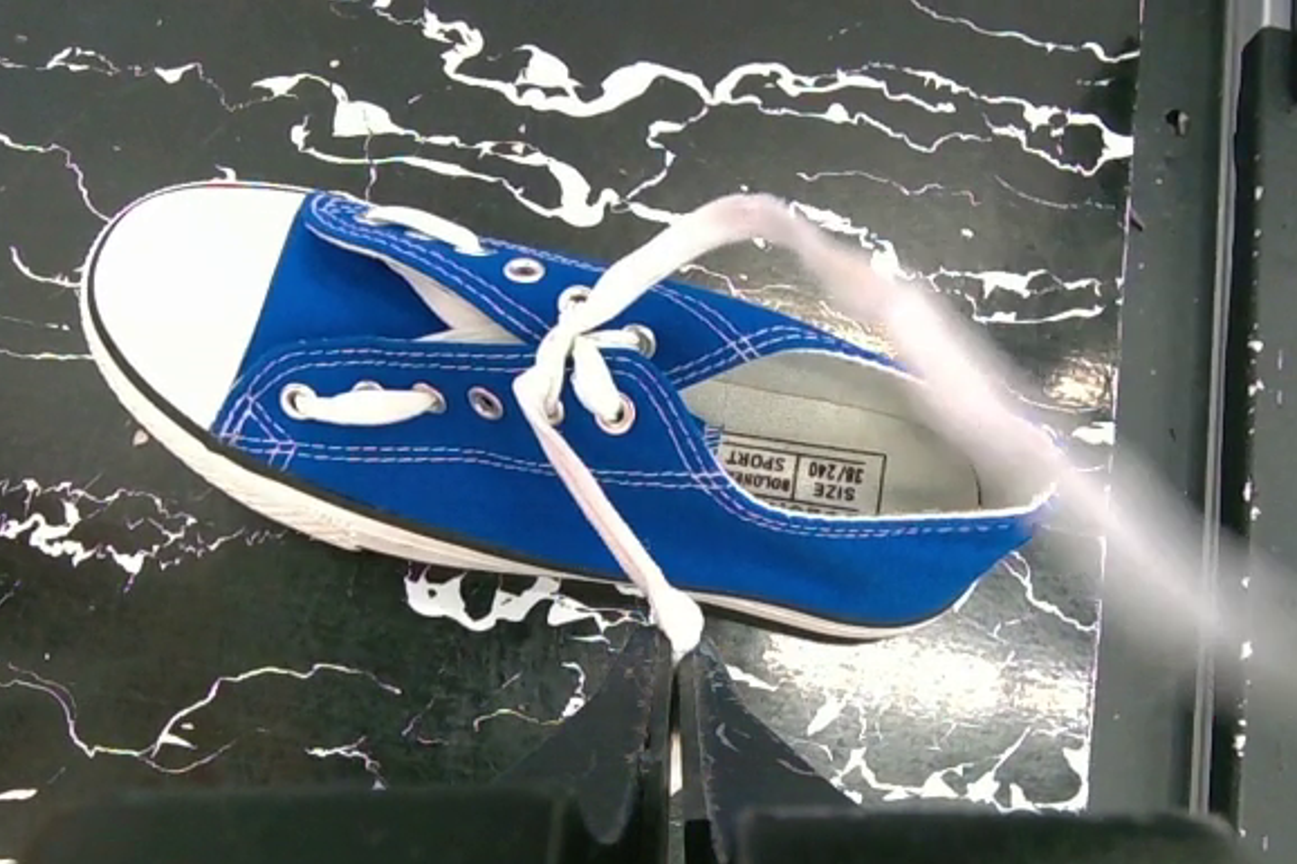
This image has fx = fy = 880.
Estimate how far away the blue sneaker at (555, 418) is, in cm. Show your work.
True size ≈ 21.2 cm
Opposite edges: (127, 406), (926, 430)
Size in pixels = √((926 - 127)² + (430 - 406)²) = 799 px
Depth = focal length · true size / size in pixels = 880 · 21.2 / 799 = 23.3 cm
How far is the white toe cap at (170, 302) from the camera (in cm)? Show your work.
True size ≈ 5.6 cm
Opposite edges: (140, 379), (217, 185)
Size in pixels = √((217 - 140)² + (379 - 185)²) = 209 px
Depth = focal length · true size / size in pixels = 880 · 5.6 / 209 = 23.6 cm
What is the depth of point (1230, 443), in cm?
27.9
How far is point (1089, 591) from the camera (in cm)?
26.2
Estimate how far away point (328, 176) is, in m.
0.28
